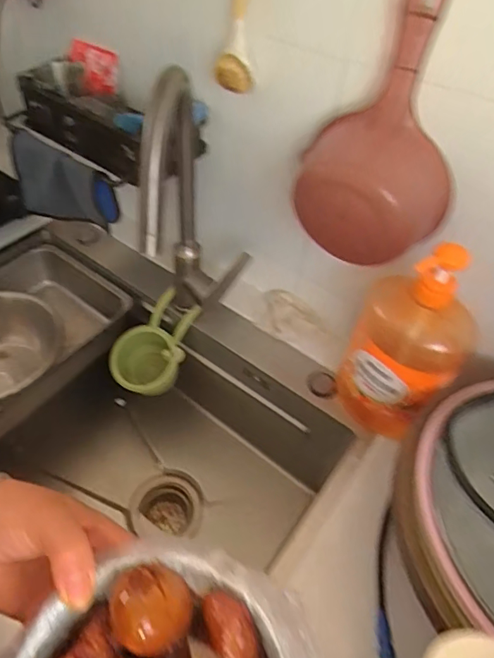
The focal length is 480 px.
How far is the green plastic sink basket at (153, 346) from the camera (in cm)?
75.9
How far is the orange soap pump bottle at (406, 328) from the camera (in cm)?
54.2
